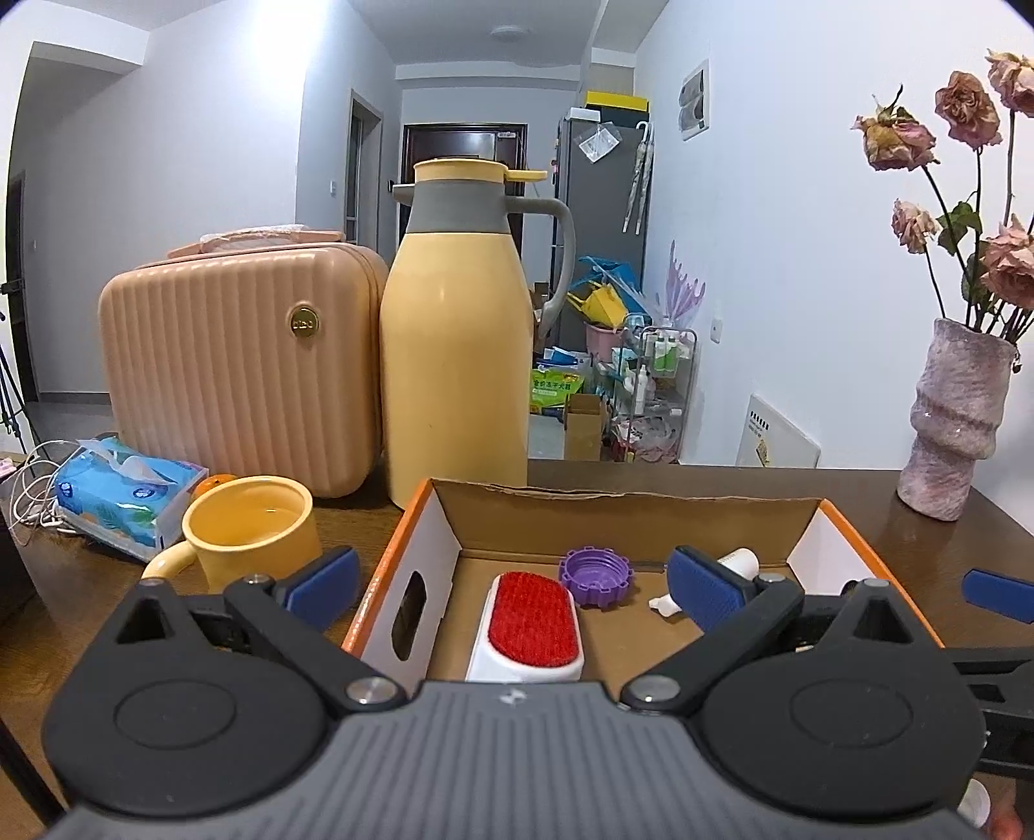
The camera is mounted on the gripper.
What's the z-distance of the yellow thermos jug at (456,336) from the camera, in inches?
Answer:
about 14.8 inches
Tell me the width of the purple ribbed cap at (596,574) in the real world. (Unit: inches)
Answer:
about 2.1 inches
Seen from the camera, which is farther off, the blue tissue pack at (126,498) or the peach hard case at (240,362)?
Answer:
the peach hard case
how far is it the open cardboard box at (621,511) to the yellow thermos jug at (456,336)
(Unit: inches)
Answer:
about 7.3 inches
